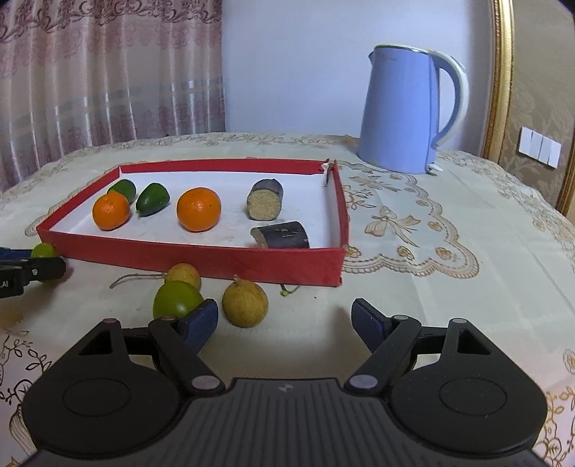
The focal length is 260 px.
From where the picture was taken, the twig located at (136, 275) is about 19.5 cm away.
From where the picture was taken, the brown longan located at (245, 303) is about 15.4 cm away.
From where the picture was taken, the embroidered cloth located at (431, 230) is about 26.6 cm away.
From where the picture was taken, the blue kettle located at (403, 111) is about 38.3 cm away.
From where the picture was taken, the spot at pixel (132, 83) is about 82.6 cm away.
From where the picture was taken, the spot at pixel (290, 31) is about 91.2 cm away.
